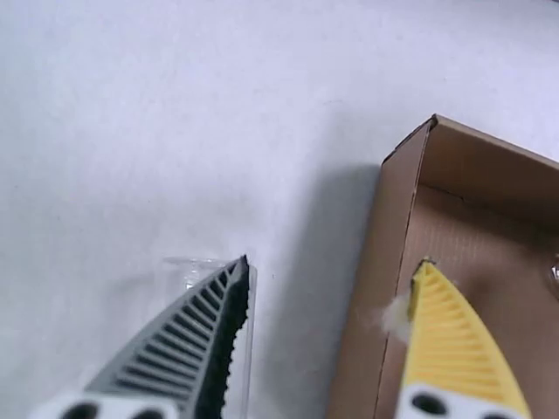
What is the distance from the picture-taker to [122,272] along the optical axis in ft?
0.587

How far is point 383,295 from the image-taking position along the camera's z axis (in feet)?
0.518

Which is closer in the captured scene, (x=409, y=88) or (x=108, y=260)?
(x=108, y=260)

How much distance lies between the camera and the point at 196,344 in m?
0.089

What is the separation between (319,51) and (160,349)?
20.9 centimetres

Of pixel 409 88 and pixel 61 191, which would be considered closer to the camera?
pixel 61 191

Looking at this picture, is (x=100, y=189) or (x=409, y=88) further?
(x=409, y=88)

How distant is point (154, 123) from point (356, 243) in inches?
4.85

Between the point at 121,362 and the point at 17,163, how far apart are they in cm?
14.9

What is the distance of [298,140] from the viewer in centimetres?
22.0

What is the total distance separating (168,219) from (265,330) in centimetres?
7.0

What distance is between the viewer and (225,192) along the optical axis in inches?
7.93

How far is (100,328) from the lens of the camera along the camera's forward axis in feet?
0.557

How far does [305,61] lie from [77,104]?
12.9 cm

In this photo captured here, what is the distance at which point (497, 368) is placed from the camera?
0.297 ft

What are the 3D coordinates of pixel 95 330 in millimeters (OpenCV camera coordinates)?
(-79, 51, 169)

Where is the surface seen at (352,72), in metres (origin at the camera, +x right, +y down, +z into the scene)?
(0.044, -0.085, 0.243)

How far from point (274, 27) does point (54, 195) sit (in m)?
0.158

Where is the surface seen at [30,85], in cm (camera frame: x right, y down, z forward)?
(-12.7, -6.4, 20.1)

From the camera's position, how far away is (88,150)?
0.640ft

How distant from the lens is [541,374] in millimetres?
201
